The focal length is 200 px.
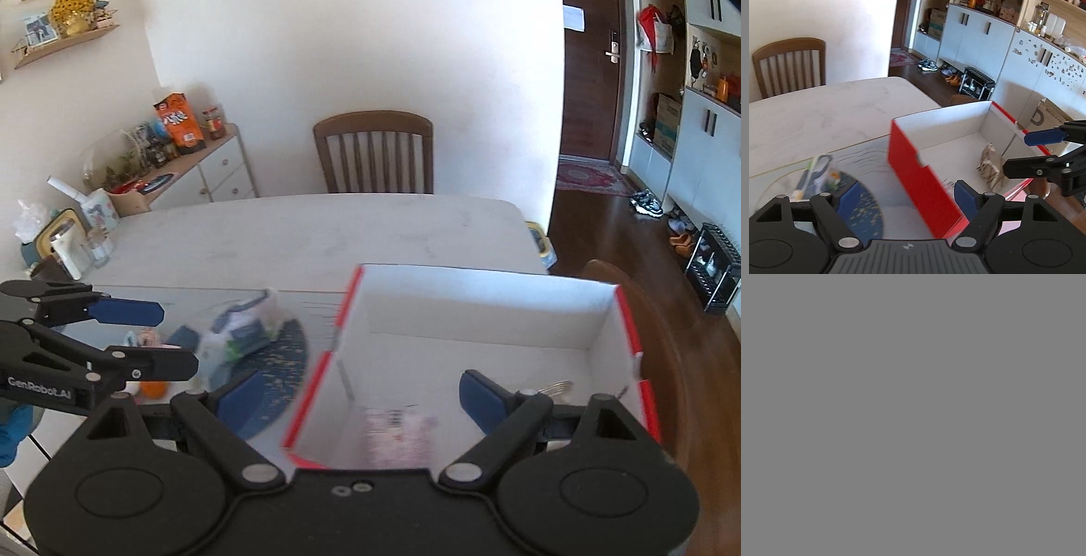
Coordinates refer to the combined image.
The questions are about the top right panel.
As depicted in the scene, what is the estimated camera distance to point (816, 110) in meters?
0.50

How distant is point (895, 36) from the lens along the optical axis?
9.754 feet

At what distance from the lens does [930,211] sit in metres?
0.31

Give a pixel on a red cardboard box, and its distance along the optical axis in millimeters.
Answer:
(917,171), 314 millimeters

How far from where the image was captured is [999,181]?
0.41 m

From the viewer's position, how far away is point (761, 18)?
68.7 cm

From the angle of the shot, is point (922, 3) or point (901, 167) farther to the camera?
point (922, 3)

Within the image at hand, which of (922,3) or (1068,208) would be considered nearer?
(1068,208)

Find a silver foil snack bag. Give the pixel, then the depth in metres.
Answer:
(990, 166), 0.398 metres

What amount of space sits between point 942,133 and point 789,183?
0.35 meters

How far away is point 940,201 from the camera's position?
271mm

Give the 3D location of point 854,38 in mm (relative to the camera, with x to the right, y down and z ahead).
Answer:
(-402, -634, 1135)

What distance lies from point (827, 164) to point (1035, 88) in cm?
193.3

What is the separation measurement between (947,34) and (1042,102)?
1.54m

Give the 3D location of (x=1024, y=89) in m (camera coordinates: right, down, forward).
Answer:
(1.071, -0.470, 1.753)

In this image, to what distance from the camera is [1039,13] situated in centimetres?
150.3

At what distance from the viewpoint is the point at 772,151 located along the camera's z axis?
369mm

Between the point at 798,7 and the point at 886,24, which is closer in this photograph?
the point at 798,7

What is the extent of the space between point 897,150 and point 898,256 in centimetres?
31.2
